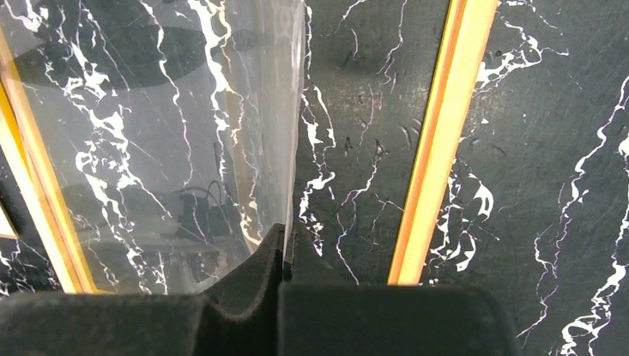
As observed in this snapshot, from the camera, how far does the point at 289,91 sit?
9.61 inches

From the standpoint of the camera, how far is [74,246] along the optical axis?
14.02 inches

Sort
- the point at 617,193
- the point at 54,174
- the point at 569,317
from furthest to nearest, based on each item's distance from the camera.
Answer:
the point at 54,174, the point at 569,317, the point at 617,193

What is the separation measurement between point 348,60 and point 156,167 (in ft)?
0.567

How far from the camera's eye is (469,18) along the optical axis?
20.1cm

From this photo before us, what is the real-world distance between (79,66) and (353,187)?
214 millimetres

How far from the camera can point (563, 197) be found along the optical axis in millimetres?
247

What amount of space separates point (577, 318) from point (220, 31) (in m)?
0.343

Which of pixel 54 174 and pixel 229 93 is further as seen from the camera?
pixel 54 174

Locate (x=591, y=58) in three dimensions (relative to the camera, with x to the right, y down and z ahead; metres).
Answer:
(0.151, -0.065, 0.205)

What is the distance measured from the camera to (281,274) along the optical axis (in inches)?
4.03

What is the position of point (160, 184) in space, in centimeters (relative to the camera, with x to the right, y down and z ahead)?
(-12.6, 0.6, 30.2)

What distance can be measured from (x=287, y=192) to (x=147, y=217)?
134 millimetres

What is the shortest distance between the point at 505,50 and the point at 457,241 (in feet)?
0.450

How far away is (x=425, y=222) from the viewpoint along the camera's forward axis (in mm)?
267

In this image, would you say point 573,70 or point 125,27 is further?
point 125,27

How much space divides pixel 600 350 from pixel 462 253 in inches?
6.05

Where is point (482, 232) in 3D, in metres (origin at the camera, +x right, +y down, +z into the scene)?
(0.122, 0.039, 0.271)

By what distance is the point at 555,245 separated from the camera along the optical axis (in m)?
0.266

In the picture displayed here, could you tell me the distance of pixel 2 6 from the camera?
0.249 meters

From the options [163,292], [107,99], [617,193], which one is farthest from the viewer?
[163,292]

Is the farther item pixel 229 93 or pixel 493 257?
pixel 493 257

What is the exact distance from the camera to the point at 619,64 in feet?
0.670
